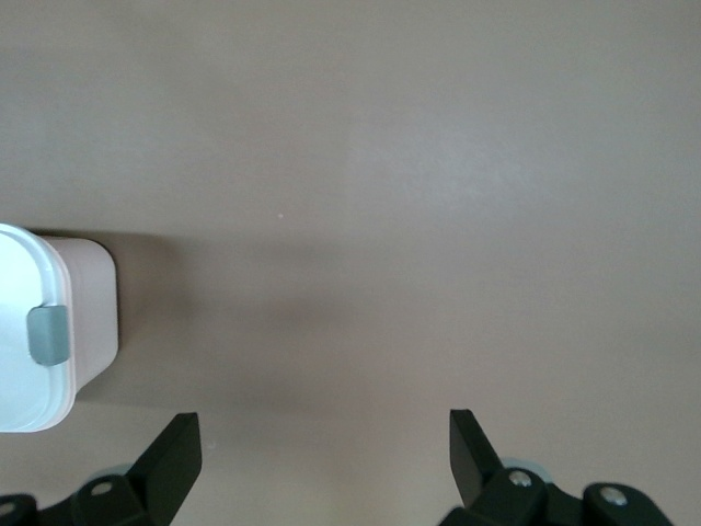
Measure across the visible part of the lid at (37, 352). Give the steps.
Real span ≈ 21.9 cm
Endpoints: (37, 237), (37, 430)
Apparent span = 430 - 237 = 193 px
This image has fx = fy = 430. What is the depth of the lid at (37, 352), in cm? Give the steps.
Distance = focal length * real span / apparent span = 430 * 21.9 / 193 = 48.8 cm
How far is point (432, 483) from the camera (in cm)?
63.0
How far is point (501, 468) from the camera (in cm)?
11.7
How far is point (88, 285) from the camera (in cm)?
51.9
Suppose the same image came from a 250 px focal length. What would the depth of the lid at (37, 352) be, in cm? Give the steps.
Distance = focal length * real span / apparent span = 250 * 21.9 / 193 = 28.4 cm
